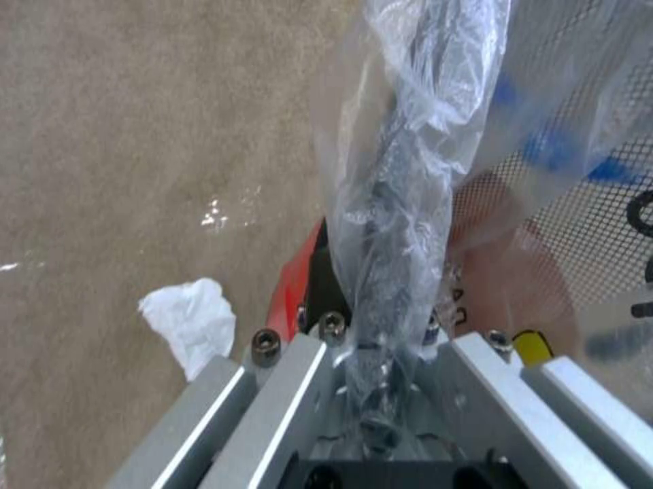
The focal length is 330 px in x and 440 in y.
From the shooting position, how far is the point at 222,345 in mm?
427

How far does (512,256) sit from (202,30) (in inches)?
20.41

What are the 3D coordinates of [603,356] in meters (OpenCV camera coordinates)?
(0.159, 0.049, 0.190)

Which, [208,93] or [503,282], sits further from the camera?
[208,93]

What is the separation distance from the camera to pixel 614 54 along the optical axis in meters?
0.16

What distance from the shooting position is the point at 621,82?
162 mm

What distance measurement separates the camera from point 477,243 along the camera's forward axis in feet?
0.78

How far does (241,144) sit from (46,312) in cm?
28.9

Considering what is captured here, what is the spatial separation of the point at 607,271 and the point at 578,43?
9.6cm

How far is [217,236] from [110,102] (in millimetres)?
202

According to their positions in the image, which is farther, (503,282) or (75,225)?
(75,225)

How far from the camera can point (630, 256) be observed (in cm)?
17.8

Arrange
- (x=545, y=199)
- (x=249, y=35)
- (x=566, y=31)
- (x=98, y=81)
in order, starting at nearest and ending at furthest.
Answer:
(x=566, y=31), (x=545, y=199), (x=98, y=81), (x=249, y=35)

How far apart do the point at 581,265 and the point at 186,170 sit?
45.3 centimetres

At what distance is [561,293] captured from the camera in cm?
20.5

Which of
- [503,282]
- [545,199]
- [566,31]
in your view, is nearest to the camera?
[566,31]

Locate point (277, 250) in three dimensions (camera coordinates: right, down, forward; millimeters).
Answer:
(-71, 7, 488)

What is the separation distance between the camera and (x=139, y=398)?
0.39 metres

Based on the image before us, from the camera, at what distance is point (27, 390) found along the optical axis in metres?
0.36

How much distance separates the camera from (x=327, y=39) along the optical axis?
0.61 meters

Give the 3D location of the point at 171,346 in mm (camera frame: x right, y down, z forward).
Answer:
(-191, 95, 412)

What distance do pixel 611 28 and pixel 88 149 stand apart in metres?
0.53
